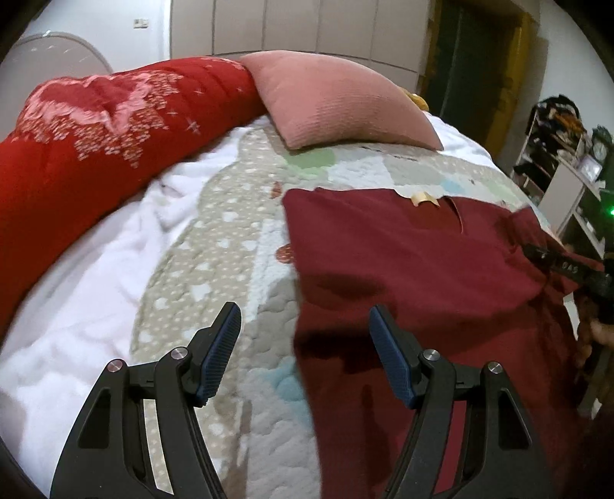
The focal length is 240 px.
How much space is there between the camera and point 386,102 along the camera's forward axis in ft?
1.201

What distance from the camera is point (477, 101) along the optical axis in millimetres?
1921

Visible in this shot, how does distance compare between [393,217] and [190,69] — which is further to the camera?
[190,69]

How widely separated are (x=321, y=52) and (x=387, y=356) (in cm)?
213.5

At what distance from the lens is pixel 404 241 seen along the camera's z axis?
21.6 centimetres

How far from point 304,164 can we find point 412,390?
1.055 ft

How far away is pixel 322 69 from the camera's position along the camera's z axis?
1.155 feet

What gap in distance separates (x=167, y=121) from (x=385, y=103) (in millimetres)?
381

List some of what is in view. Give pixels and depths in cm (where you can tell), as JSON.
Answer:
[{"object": "pink pillow", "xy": [337, 99], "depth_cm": 32.8}, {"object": "beige neck label", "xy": [423, 199], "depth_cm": 29.0}, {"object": "red patterned duvet", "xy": [96, 134]}, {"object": "quilted bed cover", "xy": [231, 245], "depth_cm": 22.0}, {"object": "dark red shirt", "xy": [402, 261], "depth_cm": 19.8}]

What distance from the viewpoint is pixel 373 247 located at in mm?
205

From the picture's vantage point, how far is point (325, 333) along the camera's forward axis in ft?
0.504

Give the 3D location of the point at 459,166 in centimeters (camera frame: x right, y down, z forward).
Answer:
(36.3, -19.6, 43.6)

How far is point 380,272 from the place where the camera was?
18.5 cm

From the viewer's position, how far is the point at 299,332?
0.515 ft

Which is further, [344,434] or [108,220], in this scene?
[108,220]

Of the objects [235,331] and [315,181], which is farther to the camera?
[315,181]

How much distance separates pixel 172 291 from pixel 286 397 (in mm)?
122

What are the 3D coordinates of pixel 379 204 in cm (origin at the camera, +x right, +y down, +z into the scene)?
(9.0, -5.5, 26.5)
